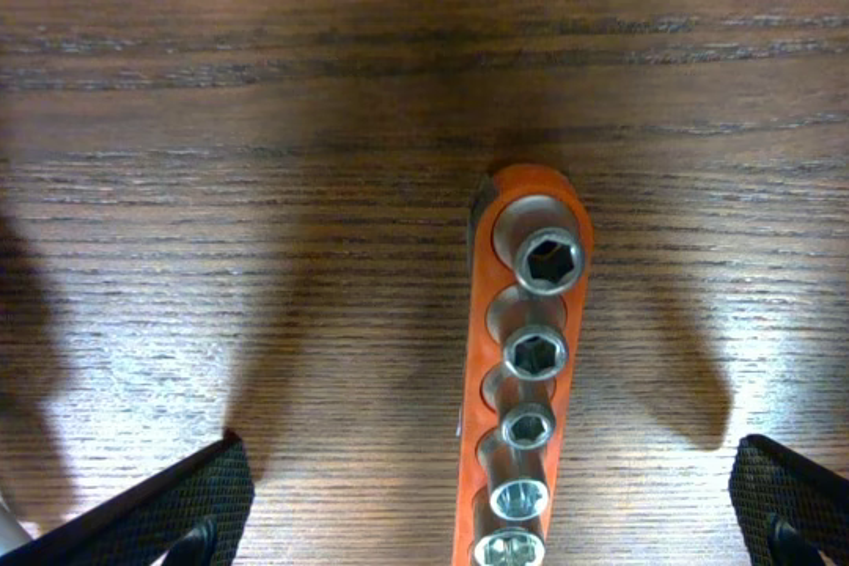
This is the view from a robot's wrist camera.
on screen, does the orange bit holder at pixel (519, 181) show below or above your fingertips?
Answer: Above
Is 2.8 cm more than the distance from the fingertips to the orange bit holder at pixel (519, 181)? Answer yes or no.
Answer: No
